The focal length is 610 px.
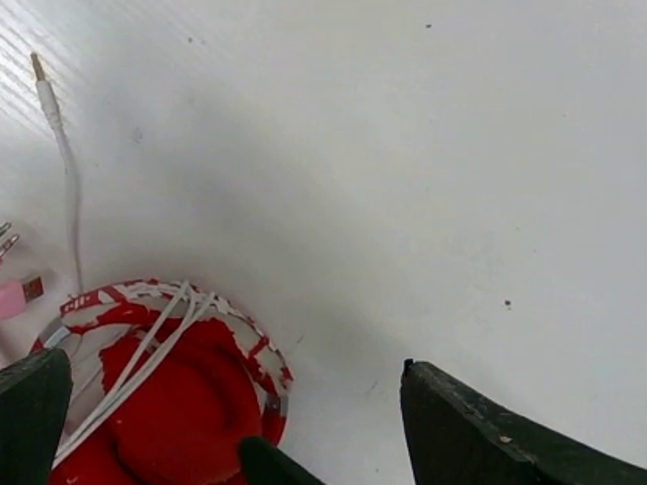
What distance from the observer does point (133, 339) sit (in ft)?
0.961

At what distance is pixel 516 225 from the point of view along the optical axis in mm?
411

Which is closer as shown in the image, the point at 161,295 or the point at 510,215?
the point at 161,295

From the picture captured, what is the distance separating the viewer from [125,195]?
323 mm

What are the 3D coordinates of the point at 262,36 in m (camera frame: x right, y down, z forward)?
(-0.033, -0.108, 0.331)

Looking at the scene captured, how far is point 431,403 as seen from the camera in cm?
12.5

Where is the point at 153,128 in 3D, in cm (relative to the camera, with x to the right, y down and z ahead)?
(-9.0, -6.0, 32.1)

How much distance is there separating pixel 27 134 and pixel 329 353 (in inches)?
8.47

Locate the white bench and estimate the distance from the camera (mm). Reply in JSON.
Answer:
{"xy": [460, 106], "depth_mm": 379}

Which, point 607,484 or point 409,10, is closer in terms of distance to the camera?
point 607,484

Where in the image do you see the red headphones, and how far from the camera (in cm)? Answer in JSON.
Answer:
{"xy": [166, 434], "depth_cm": 28.9}

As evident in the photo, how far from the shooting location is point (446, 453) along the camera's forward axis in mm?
114

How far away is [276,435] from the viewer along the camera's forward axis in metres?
0.339

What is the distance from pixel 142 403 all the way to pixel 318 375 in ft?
0.435

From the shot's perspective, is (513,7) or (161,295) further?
(513,7)

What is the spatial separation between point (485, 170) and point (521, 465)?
0.328m

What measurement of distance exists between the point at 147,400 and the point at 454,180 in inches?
8.84

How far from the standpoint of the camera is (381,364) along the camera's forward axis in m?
0.400

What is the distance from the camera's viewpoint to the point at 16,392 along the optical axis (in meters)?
0.112
